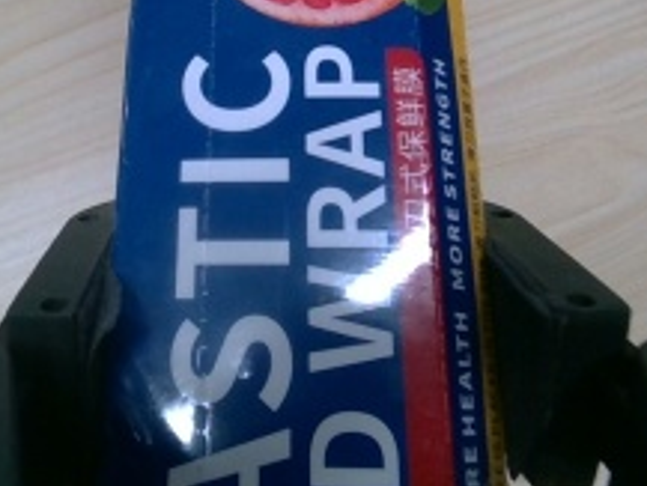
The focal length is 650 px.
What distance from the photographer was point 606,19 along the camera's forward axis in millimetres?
272

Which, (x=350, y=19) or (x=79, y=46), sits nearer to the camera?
(x=350, y=19)

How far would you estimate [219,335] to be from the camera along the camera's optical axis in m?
0.08

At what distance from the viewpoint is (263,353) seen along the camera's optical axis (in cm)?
7.9

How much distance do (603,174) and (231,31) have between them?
20.9 cm

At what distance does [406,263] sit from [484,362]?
0.049ft

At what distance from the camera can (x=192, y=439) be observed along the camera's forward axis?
76 millimetres

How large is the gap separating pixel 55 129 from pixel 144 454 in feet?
0.57

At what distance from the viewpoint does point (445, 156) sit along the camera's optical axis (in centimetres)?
8.8

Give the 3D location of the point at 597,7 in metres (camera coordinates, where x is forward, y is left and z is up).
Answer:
(0.272, -0.109, 0.095)

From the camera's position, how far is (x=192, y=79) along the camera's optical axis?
0.288ft

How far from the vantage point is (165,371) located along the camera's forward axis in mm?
78

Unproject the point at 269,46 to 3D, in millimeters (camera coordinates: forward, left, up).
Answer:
(89, 8, 28)

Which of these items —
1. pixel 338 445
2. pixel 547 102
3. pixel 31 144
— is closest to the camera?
pixel 338 445

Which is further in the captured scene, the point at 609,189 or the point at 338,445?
the point at 609,189

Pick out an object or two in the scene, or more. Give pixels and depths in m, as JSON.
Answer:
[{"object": "box", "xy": [296, 251], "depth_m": 0.083}]

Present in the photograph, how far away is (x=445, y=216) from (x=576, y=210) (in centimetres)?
18.8

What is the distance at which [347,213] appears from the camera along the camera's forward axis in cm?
8.5
